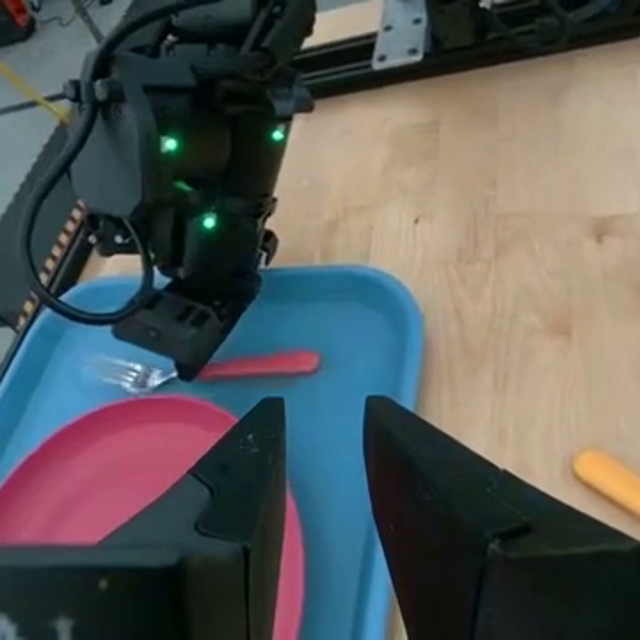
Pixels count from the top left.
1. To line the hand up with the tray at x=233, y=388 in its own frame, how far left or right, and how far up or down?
4.1cm to the left, 13.5cm down
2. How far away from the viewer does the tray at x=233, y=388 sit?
43.0cm
